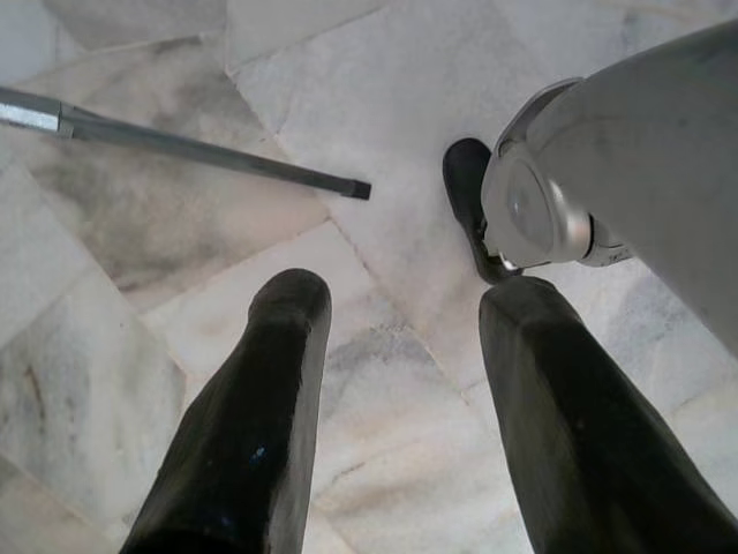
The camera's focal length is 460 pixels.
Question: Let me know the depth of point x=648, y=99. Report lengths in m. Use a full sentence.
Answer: The range from the camera to point x=648, y=99 is 0.171 m.

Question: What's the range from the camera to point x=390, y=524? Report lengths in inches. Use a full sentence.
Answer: Looking through the camera, point x=390, y=524 is about 25.5 in away.

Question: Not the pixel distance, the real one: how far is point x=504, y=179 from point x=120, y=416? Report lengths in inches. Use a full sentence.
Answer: The Euclidean distance from point x=504, y=179 to point x=120, y=416 measures 24.6 in.

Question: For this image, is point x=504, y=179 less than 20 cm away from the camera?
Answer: No

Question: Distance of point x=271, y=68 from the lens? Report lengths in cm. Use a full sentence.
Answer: The camera is separated from point x=271, y=68 by 56.7 cm.

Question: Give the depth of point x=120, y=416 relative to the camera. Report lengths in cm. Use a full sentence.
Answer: In camera coordinates, point x=120, y=416 has a depth of 65.5 cm.

